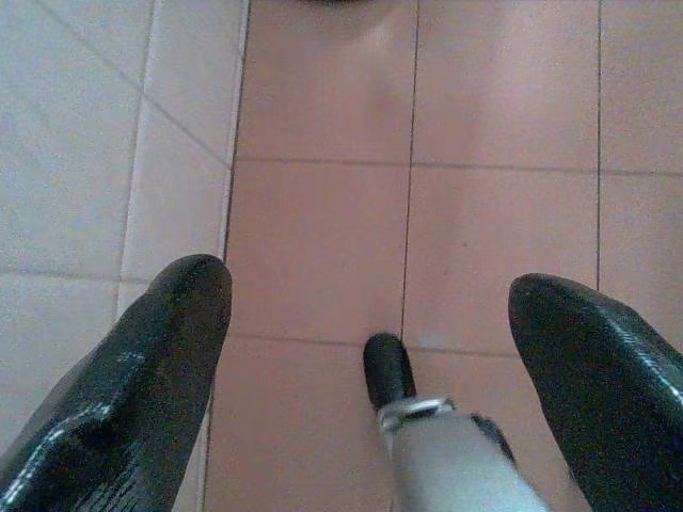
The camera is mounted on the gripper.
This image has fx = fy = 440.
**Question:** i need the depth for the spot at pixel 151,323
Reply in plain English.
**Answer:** Roughly 0.068 meters from the viewpoint.

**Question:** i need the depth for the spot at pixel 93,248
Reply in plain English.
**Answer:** Roughly 0.377 meters from the viewpoint.

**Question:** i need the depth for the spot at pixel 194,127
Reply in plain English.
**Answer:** Roughly 0.571 meters from the viewpoint.

